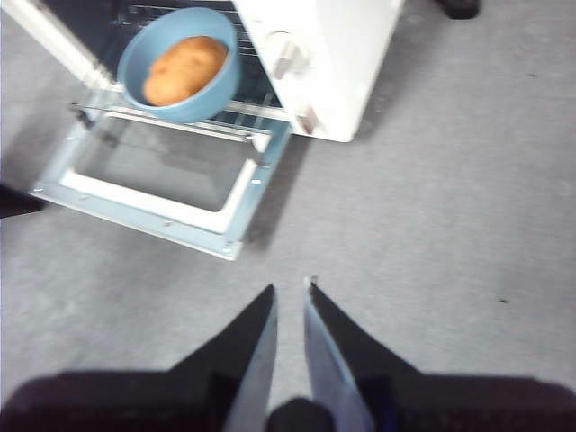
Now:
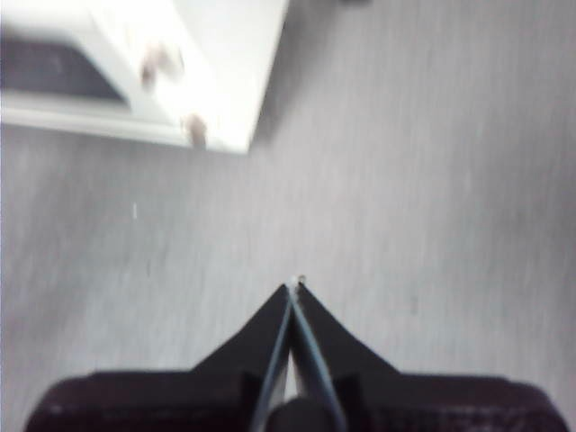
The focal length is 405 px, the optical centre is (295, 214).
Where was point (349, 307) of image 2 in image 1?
[436, 295]
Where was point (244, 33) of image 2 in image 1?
[362, 37]
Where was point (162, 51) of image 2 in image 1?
[298, 48]
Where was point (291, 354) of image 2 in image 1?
on the gripper
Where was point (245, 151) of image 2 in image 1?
[348, 143]
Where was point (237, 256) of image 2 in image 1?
[331, 238]
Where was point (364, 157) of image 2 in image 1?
[462, 157]
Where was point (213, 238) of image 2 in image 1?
[311, 221]
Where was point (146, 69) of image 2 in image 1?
[282, 63]
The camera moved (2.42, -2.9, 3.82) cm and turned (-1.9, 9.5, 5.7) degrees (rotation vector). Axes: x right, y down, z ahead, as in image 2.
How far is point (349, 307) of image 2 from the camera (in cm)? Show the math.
In image 1: (436, 295)
Lens distortion: small
Without the rotation = (436, 295) rotated by (1.9, -9.5, -5.7) degrees = (370, 268)
Disparity in y = 268 - 307 = -39 px
Pixels from centre = 268 - 214 = 54 px
Depth = (focal length * move down - pixels from centre * move ahead) / disparity = (405 * (-2.9) - 54 * 3.82) / (-39) = (-1174.5 - 206.28) / (-39) = -1380.78 / (-39) = 35.4 cm
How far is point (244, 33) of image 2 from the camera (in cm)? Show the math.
In image 1: (362, 37)
Lens distortion: small
Without the rotation = (362, 37) rotated by (1.9, -9.5, -5.7) degrees = (276, 20)
Disparity in x = 276 - 244 = 32 px
Pixels from centre = 276 - 295 = -19 px
Depth = (focal length * move right - pixels from centre * move ahead) / disparity = (405 * 2.42 - (-19) * 3.82) / 32 = (980.1 - (-72.58)) / 32 = 1052.68 / 32 = 32.9 cm
